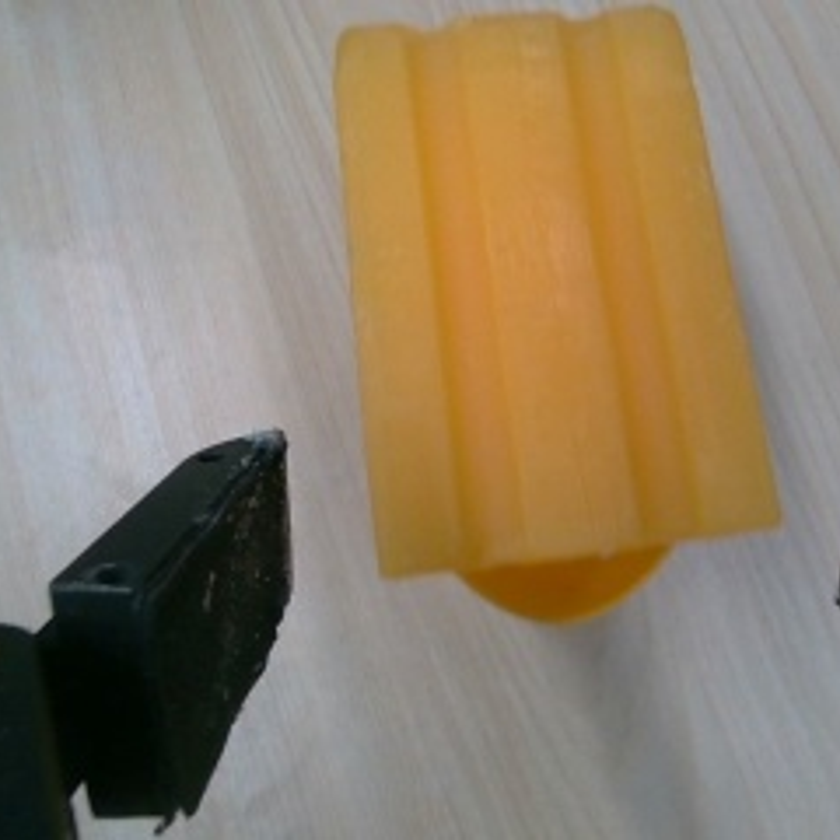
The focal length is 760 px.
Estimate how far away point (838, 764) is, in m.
0.204
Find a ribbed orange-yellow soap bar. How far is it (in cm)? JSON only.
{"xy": [568, 435], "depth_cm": 13.0}
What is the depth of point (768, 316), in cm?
22.8
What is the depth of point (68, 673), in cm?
6.5
